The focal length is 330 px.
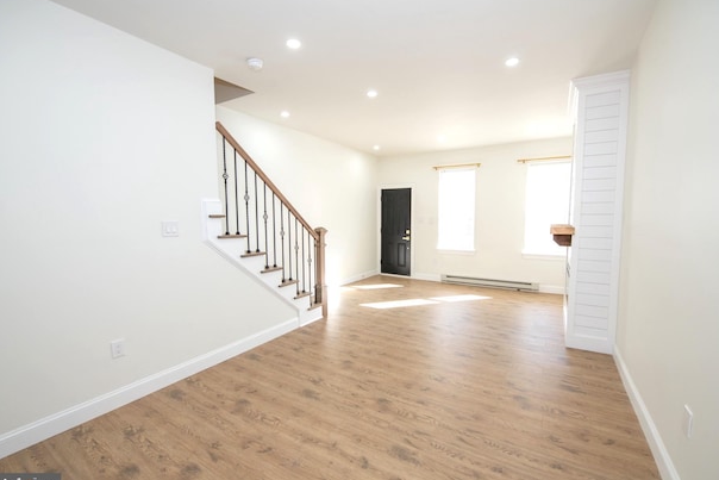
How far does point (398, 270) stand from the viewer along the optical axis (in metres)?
7.52

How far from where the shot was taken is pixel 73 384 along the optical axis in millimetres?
2205

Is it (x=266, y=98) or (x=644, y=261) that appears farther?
(x=266, y=98)

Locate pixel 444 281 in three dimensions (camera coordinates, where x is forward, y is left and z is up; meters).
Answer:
(6.87, -1.79, -0.88)

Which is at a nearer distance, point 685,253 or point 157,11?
point 685,253

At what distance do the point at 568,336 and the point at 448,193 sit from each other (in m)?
3.98

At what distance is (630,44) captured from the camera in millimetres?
2632

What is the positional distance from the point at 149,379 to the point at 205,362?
484mm

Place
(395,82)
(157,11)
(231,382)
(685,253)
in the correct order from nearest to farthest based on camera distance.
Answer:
(685,253), (157,11), (231,382), (395,82)

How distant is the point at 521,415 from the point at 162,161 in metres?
3.35

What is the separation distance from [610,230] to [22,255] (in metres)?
4.66

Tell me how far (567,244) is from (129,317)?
409 cm

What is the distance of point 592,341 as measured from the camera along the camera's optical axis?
11.0 ft

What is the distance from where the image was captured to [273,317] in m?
3.74

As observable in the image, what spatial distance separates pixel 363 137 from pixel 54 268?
4554mm

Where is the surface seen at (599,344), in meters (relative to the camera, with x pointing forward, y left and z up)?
(3.32, -2.44, -1.07)

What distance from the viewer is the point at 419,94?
12.0 feet

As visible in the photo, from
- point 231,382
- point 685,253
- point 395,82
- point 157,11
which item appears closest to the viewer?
point 685,253

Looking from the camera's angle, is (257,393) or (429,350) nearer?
(257,393)

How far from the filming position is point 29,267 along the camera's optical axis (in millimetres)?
2025

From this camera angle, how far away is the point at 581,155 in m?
3.28

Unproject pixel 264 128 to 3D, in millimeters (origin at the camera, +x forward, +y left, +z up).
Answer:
(4723, 1350, 1595)

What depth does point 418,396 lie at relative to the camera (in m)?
2.53
